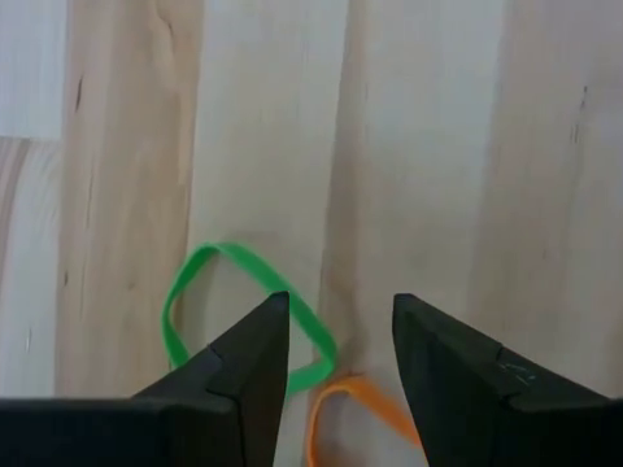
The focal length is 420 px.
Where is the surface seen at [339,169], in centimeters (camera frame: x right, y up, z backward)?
(0.9, 2.0, -13.1)

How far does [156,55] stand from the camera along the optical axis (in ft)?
0.424

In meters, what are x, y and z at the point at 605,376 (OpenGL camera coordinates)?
(0.094, -0.046, -0.134)

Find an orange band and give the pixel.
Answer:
(352, 409)

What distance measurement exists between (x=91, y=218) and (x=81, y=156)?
0.020 metres

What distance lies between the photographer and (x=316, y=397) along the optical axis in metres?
0.138

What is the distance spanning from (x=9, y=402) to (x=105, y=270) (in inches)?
4.33

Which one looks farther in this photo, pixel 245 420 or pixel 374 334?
pixel 374 334

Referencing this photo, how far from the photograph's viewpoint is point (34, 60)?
13.1 centimetres

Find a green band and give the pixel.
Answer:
(196, 292)

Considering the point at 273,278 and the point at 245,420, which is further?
the point at 273,278

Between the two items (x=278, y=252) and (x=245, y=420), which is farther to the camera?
(x=278, y=252)

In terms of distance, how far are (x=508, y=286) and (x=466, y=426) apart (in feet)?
0.246

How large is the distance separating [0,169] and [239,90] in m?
0.083

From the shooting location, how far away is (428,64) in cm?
12.7

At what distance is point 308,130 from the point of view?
13.0 centimetres

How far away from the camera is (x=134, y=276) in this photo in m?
0.136

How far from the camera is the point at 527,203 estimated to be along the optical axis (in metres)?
0.130

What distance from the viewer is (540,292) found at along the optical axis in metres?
0.132
